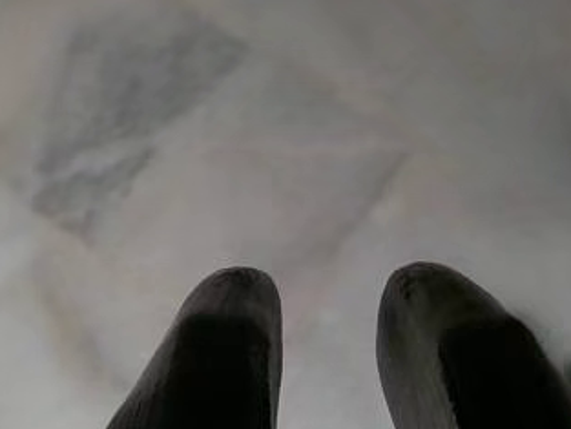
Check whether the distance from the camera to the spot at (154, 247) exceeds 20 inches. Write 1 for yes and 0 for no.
1
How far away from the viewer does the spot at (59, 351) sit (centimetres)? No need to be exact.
Around 74 centimetres.
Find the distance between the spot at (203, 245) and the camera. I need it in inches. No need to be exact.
Around 28 inches.
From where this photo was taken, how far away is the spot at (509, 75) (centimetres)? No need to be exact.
Around 65 centimetres.
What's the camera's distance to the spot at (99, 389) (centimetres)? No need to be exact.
Around 73 centimetres.
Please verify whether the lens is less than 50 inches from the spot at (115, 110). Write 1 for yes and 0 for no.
1
